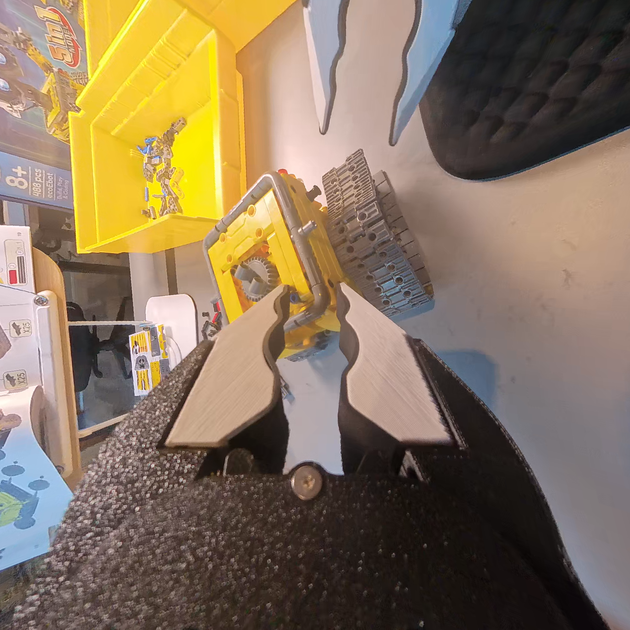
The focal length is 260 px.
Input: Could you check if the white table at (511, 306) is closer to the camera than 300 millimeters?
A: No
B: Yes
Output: B
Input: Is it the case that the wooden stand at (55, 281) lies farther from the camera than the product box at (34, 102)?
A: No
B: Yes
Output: A
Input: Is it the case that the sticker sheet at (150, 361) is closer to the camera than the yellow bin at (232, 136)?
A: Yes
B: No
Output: B
